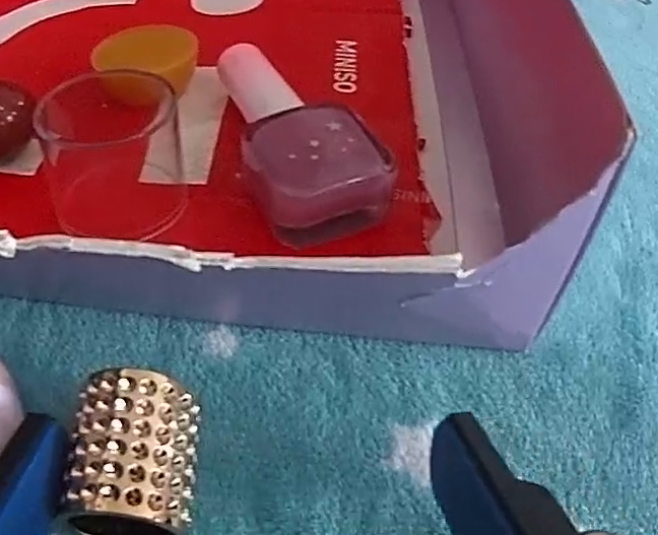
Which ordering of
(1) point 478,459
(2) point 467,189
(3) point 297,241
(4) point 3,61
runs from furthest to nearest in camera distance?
(4) point 3,61 > (2) point 467,189 > (3) point 297,241 > (1) point 478,459

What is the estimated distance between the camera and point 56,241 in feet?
0.36

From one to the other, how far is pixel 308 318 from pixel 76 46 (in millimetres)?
165

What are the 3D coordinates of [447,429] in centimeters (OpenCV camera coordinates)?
(2.1, 2.8, 10.6)

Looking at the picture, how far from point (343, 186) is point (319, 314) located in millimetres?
36

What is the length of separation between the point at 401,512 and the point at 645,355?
80 mm

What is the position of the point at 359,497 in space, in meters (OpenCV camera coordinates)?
(0.007, 0.047, 0.123)

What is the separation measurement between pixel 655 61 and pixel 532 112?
158mm

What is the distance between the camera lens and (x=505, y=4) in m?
0.18

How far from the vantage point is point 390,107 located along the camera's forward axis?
0.670ft

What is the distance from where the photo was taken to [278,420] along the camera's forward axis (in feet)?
0.44

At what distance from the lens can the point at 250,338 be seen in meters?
0.15

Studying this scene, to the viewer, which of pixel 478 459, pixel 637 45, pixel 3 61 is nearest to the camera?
pixel 478 459

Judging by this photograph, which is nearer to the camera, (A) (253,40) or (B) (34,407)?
(B) (34,407)

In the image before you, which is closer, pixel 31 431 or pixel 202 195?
pixel 31 431

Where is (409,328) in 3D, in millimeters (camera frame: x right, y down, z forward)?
(18, 14, 139)

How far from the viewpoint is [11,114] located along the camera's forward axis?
165mm

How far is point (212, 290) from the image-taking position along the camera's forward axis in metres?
0.13

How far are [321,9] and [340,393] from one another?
172mm

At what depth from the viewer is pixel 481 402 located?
0.14 m

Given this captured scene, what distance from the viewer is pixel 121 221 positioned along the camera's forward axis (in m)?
0.16

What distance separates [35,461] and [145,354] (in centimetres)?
5.0

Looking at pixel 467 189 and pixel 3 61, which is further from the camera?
pixel 3 61
